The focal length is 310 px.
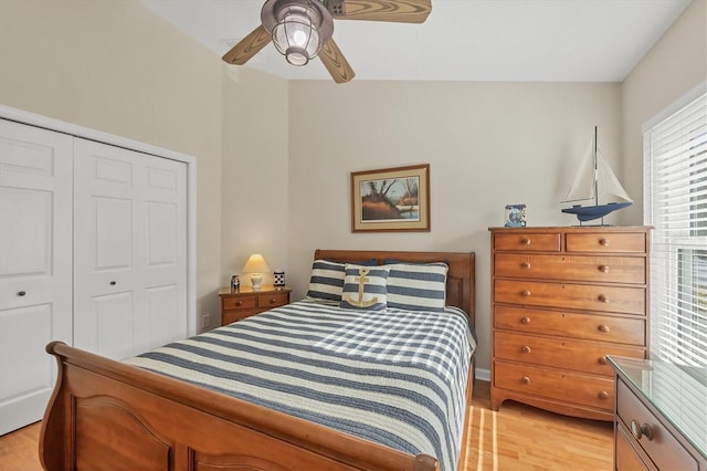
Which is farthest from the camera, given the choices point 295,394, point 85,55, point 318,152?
point 318,152

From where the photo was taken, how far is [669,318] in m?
1.93

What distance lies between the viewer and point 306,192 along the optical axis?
3.54 metres

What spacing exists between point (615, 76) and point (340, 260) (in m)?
2.74

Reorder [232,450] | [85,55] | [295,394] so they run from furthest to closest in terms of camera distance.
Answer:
[85,55]
[295,394]
[232,450]

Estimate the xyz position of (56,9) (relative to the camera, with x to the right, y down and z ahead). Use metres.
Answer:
(-2.00, -1.53, 2.11)

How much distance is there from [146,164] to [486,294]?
3.17 m

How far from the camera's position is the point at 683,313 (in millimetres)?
1899

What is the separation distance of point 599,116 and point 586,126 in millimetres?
119

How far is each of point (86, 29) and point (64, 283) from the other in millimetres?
1840

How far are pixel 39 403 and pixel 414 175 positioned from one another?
3.31 metres

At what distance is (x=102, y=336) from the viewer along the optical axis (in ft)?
7.95

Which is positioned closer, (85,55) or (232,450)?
(232,450)

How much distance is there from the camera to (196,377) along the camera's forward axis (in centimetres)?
127

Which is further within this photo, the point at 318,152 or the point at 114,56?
the point at 318,152

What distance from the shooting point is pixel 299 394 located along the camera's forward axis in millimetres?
1135

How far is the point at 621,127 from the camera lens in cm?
244

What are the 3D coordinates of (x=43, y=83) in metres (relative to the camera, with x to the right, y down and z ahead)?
(-2.04, -1.00, 2.06)

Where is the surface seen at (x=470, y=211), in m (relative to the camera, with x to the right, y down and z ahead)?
(1.05, -0.21, 2.80)

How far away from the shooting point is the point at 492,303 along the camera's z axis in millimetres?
2277

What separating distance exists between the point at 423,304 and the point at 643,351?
1.33 meters

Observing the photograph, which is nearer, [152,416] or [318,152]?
[152,416]

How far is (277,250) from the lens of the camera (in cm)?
358
